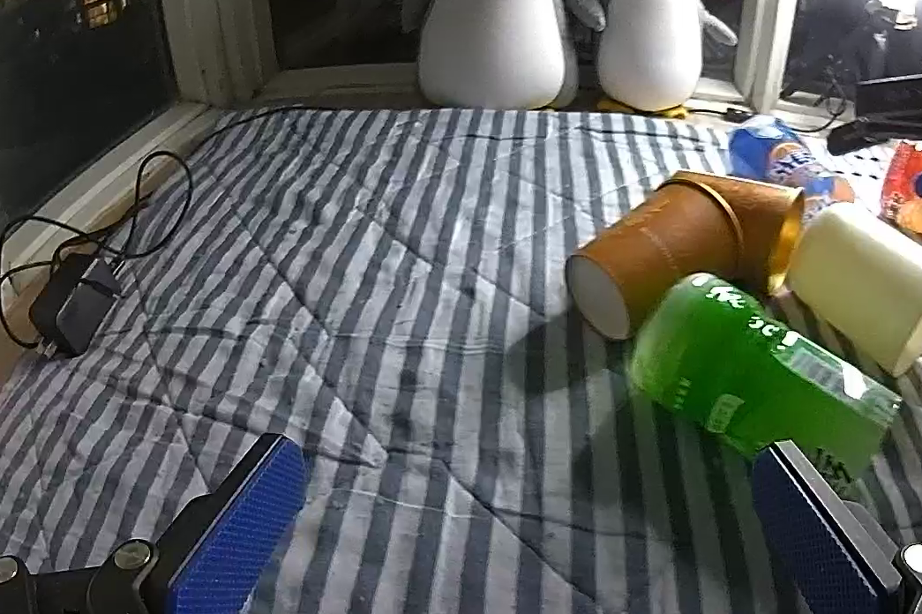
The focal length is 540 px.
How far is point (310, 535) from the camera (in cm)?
19.9
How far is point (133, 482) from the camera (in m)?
0.21
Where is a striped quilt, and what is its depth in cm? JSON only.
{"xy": [523, 590], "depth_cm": 18.6}
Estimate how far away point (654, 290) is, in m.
0.27
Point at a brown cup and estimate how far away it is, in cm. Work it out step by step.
Position in the image: (685, 228)
Edge pixels: (574, 301), (732, 210)
Size in pixels = sqrt((732 - 574)^2 + (301 - 210)^2) = 182 px
Physical size ≈ 10.4 cm
Distance = focal length * physical size / size in pixels = 540 * 10.4 / 182 = 30.9 cm
